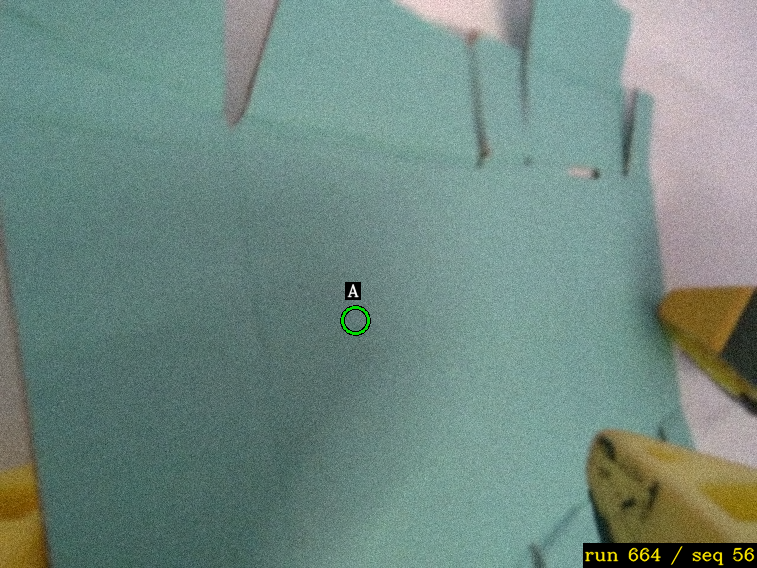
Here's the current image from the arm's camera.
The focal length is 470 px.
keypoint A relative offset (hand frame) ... 0.008 metres to the left, 0.001 metres up and 0.051 metres forward
